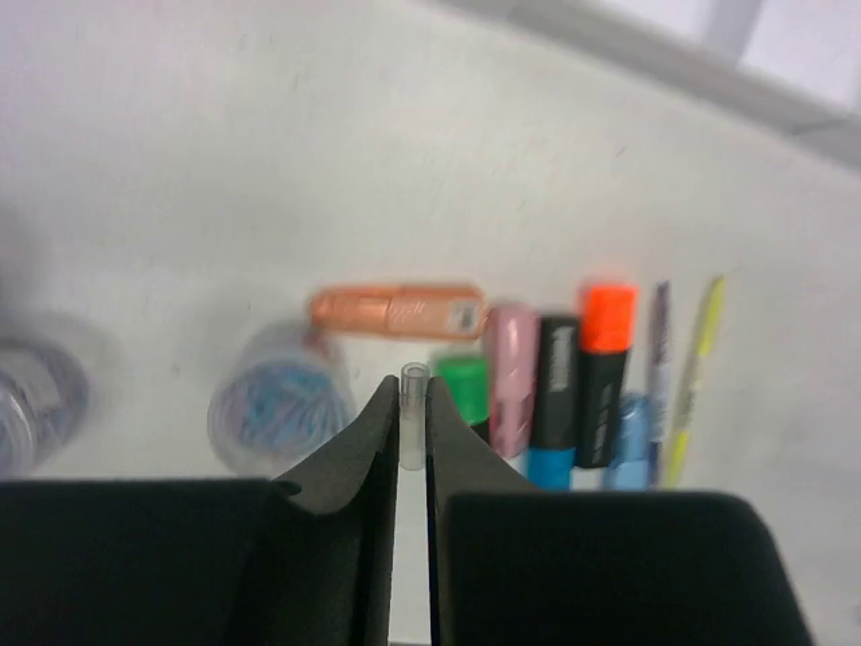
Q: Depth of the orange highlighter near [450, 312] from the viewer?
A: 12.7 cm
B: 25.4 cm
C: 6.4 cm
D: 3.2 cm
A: B
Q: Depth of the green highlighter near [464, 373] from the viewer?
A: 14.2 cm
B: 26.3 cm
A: B
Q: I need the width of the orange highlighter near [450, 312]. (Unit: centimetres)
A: 2.5 cm
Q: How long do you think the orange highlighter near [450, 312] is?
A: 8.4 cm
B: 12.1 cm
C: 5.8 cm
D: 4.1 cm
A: A
